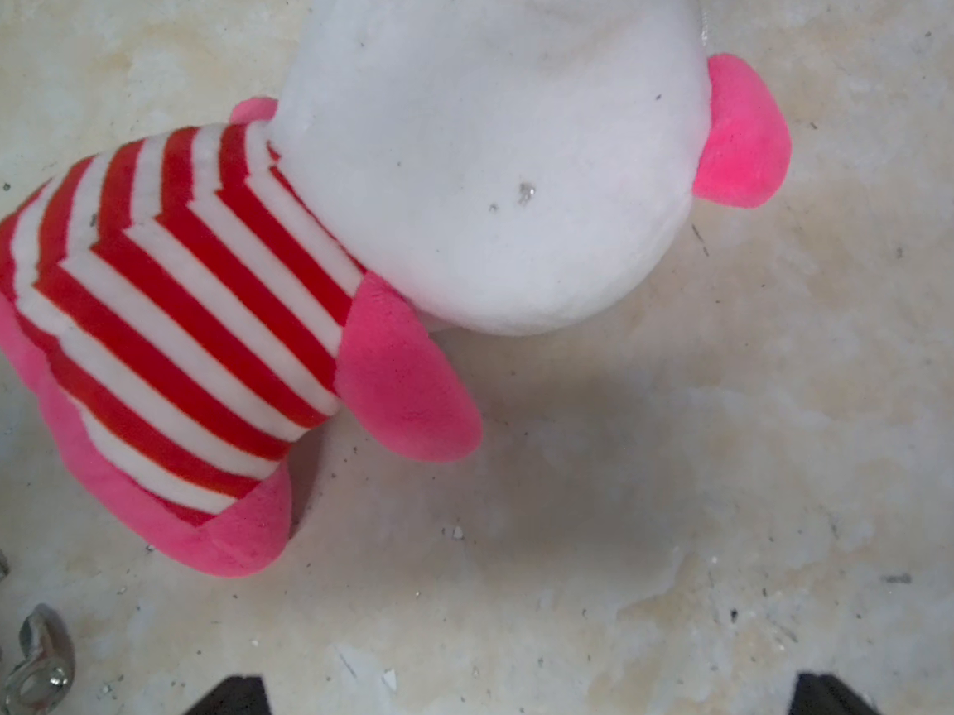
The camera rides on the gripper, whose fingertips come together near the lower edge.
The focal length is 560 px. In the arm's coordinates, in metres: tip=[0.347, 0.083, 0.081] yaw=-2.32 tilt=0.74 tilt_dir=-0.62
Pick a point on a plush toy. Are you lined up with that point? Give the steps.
Plush toy: at (507, 121)
Where the gripper would land if it went straight down: (540, 646)
Offset right in the image ≈ -0.001 m
Offset up in the image ≈ 0.103 m
Image right, in the arm's axes = (cos(yaw), sin(yaw)) = (cos(-2.32), sin(-2.32)) = (-0.681, -0.732)
Image up, in the arm's axes = (-sin(yaw), cos(yaw)) = (0.732, -0.681)
Move = offset right · image right + offset up · image up = -0.001 · (-0.681, -0.732) + 0.103 · (0.732, -0.681) = (0.076, -0.069) m
New position = tip + move = (0.347, 0.083) + (0.076, -0.069) = (0.423, 0.014) m
Distance to move = √(0.076² + (-0.069)²) = 0.103 m
Lined up (within 0.02 m)? 0.103 ≥ 0.02, so no
